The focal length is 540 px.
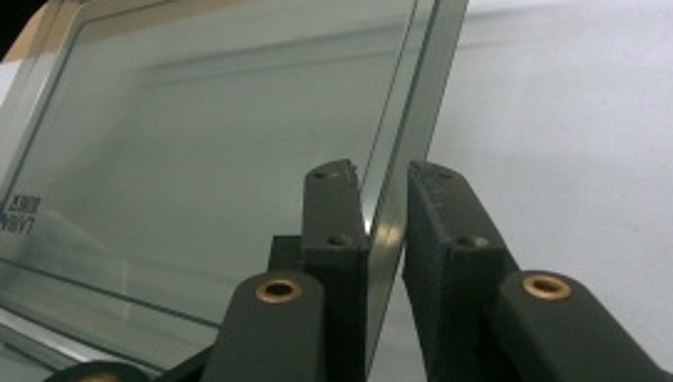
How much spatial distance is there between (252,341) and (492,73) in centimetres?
12.1

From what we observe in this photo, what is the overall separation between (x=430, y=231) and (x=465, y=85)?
8.7cm

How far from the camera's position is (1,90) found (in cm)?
38.4

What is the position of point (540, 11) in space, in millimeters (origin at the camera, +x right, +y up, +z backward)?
(59, 52, -158)

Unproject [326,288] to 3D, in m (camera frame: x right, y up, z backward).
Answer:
(-0.001, -0.014, -0.076)

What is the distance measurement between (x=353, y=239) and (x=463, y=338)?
0.071 feet

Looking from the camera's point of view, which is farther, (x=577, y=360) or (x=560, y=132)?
(x=560, y=132)

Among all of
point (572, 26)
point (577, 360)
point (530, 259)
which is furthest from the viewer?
point (572, 26)

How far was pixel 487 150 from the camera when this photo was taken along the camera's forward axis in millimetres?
143

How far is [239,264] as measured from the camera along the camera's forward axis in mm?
151

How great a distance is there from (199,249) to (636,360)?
0.427ft

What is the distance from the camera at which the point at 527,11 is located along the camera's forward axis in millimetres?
161

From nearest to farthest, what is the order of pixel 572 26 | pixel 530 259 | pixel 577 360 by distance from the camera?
pixel 577 360, pixel 530 259, pixel 572 26

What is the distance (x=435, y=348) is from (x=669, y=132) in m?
0.080

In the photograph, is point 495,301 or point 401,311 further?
point 401,311

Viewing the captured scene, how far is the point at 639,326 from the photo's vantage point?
0.103m

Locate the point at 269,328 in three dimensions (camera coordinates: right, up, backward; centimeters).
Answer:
(-0.8, -1.6, -6.3)

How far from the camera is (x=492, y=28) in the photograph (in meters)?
0.164

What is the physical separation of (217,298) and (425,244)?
3.29 inches

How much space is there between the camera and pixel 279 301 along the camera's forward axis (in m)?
0.068

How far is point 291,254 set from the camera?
8.5 centimetres

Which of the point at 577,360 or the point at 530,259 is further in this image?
the point at 530,259

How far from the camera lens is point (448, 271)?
0.075 meters
